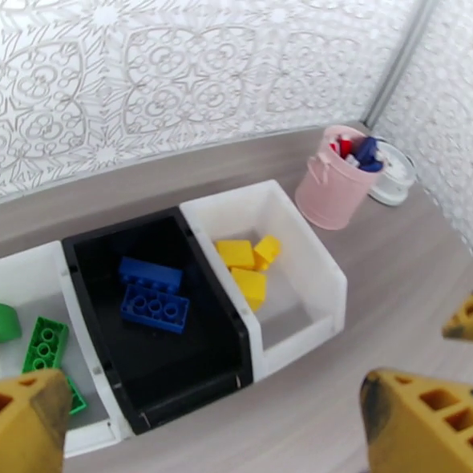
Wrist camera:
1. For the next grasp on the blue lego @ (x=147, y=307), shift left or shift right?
Left
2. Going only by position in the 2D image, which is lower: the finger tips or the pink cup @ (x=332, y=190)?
The finger tips
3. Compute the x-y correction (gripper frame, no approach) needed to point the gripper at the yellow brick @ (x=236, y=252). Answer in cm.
Right: 3 cm / down: 10 cm
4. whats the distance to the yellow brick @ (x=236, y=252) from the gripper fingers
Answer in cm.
Around 28 cm
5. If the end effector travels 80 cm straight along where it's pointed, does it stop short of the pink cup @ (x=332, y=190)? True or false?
False
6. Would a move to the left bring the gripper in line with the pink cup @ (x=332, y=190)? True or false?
False
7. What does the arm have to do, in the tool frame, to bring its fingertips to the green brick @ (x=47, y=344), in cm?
Left: 16 cm / down: 14 cm / forward: 14 cm
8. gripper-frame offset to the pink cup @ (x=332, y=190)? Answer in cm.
Right: 16 cm / down: 5 cm / forward: 33 cm
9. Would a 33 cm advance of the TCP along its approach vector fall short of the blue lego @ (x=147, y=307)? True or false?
False
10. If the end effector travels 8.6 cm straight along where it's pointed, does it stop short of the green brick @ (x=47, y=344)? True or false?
True
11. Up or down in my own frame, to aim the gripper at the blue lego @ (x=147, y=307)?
Down
